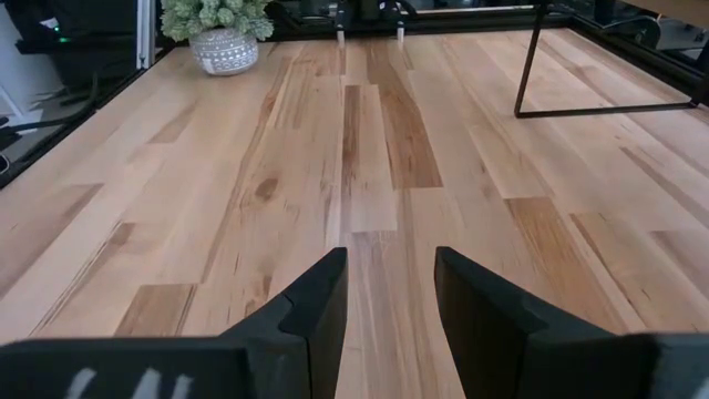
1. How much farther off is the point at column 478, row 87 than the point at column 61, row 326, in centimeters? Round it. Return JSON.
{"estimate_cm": 25}
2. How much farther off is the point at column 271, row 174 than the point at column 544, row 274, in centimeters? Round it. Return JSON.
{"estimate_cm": 10}
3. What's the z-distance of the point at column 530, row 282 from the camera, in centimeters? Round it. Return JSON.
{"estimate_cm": 23}
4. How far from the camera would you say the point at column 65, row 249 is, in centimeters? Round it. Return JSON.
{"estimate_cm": 27}
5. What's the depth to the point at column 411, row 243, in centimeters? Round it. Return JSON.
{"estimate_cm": 26}
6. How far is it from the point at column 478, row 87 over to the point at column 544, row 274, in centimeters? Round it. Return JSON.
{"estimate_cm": 31}
